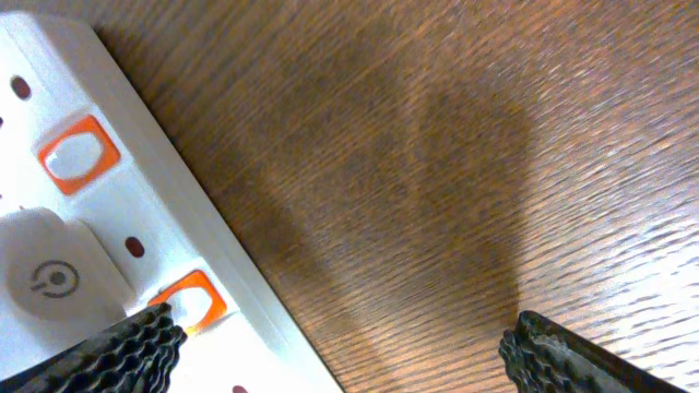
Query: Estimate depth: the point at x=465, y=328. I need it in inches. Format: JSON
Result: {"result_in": 4.2}
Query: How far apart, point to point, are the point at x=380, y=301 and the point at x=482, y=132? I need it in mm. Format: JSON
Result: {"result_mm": 60}
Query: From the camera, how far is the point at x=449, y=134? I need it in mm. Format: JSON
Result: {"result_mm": 93}
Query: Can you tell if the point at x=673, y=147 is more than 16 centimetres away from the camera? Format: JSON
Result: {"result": false}
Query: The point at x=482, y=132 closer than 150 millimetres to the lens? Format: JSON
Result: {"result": true}
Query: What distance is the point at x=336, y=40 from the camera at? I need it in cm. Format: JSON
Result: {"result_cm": 9.6}
